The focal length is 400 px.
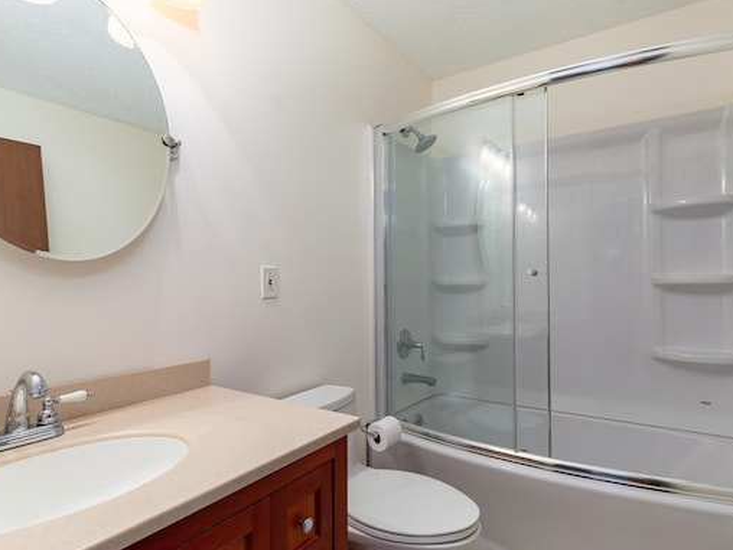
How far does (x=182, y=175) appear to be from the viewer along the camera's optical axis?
1.21 meters

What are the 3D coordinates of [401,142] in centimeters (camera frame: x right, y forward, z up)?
(19, 208, 69)

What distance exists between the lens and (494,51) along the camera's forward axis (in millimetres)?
2258

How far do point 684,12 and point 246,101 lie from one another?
2.12 meters

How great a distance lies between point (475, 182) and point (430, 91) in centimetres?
94

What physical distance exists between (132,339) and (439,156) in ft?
5.38

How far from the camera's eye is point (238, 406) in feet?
3.31

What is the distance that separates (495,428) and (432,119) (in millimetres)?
1514

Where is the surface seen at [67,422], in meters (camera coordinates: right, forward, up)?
(-0.67, 0.90, -0.33)

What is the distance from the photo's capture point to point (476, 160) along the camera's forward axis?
1.99 meters

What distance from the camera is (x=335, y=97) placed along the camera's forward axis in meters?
1.81

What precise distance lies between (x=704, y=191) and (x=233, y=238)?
7.11 ft

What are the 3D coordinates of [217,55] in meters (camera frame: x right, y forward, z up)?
(-0.48, 1.31, 0.71)

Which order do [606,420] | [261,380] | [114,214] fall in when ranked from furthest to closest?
[606,420], [261,380], [114,214]

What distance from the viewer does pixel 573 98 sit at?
2.20m

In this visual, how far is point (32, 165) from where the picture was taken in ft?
3.03

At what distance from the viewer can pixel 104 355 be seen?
102cm

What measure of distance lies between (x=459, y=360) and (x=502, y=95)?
51.0 inches

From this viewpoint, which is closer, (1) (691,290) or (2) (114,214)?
(2) (114,214)

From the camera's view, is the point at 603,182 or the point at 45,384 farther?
the point at 603,182

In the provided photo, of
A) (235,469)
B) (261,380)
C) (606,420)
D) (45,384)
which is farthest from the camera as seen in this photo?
(606,420)

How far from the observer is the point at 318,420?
0.90m

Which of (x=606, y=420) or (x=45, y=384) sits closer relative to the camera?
(x=45, y=384)
